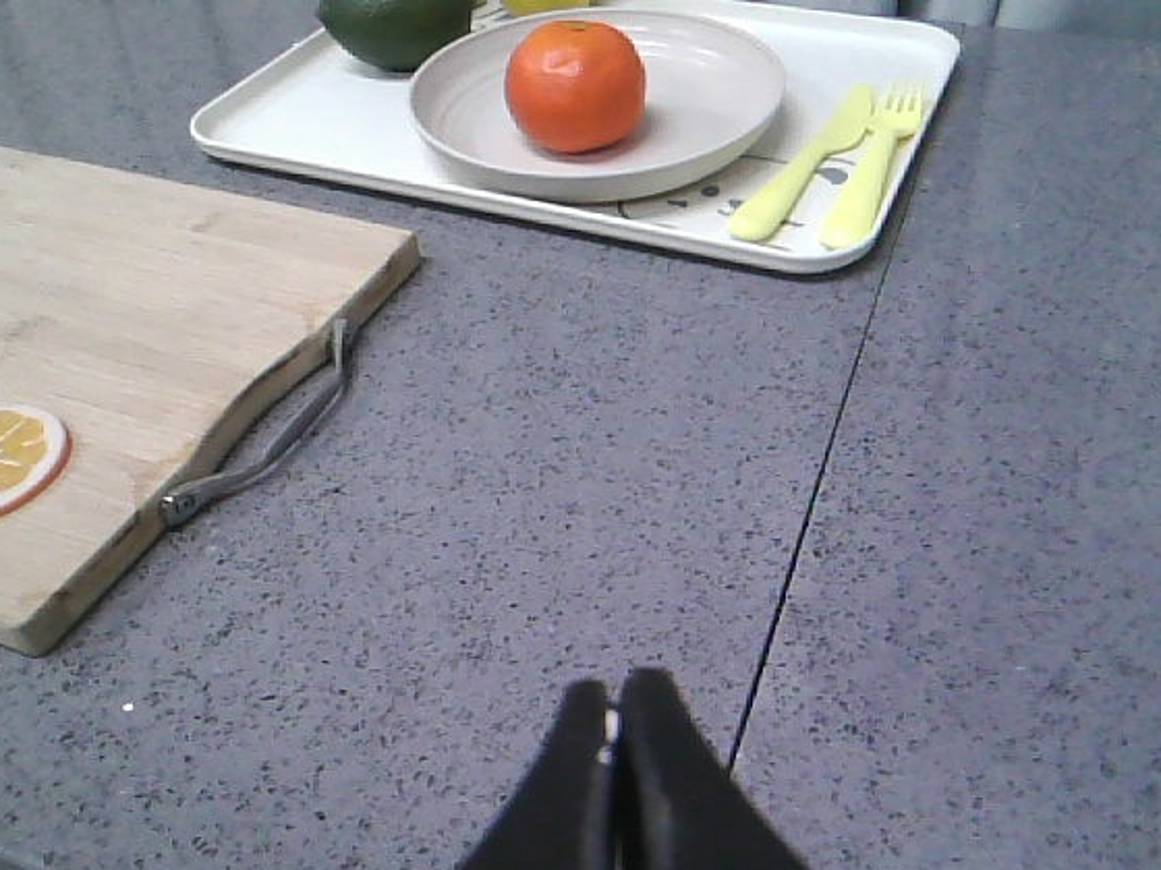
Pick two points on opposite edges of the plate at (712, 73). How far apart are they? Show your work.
Actual size ≈ 19.3 cm
Edges: (411, 105), (778, 105)
Size in pixels = 778 - 411 = 367 px
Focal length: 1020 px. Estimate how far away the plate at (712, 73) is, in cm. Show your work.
Depth = focal length · actual size / size in pixels = 1020 · 19.3 / 367 = 53.6 cm
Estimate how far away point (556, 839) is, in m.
0.080
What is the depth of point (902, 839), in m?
0.276
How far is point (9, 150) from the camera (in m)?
0.540
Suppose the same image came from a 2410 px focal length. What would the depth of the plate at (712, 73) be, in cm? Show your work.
Depth = focal length · actual size / size in pixels = 2410 · 19.3 / 367 = 126.7 cm
